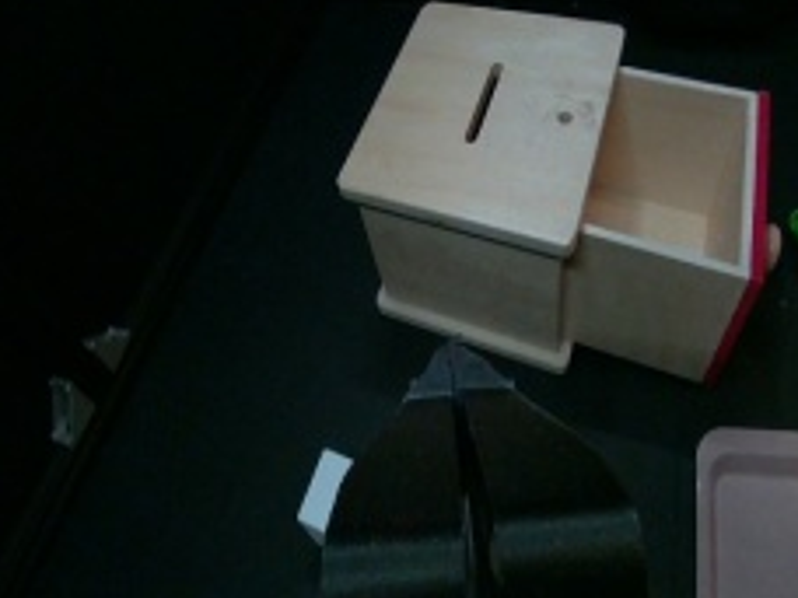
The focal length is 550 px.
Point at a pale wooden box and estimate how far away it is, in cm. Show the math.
Position in the image: (526, 194)
Endpoints: (364, 124), (766, 258)
Apparent size = √((766 - 364)² + (258 - 124)²) = 424 px
True size ≈ 24.4 cm
Distance = focal length · true size / apparent size = 550 · 24.4 / 424 = 31.7 cm
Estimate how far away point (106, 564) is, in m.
0.385
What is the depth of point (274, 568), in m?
0.364
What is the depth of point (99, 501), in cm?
40.8
